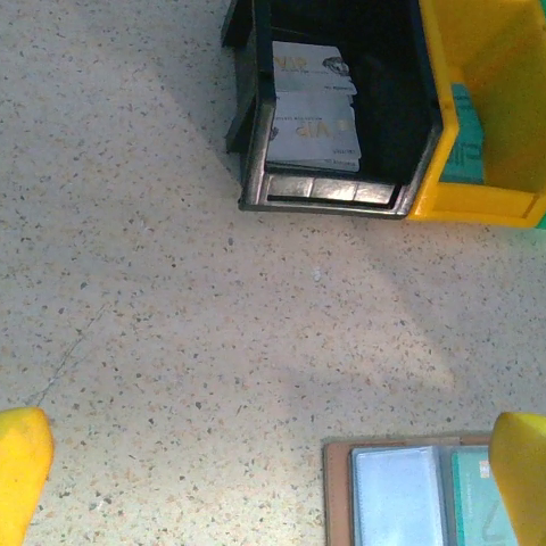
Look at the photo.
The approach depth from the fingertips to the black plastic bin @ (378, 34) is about 0.31 m.
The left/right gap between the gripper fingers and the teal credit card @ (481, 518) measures 0.14 m right.
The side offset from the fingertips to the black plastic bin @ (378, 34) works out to 0.08 m right.
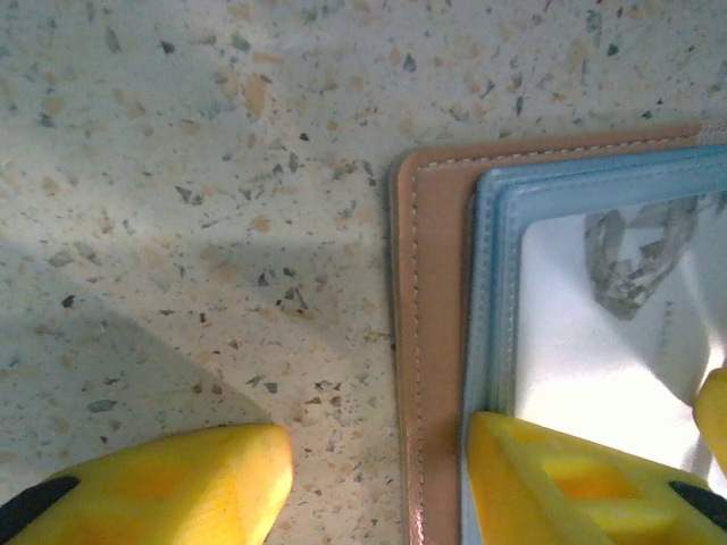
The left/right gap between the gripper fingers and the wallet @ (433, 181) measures 0.01 m right.
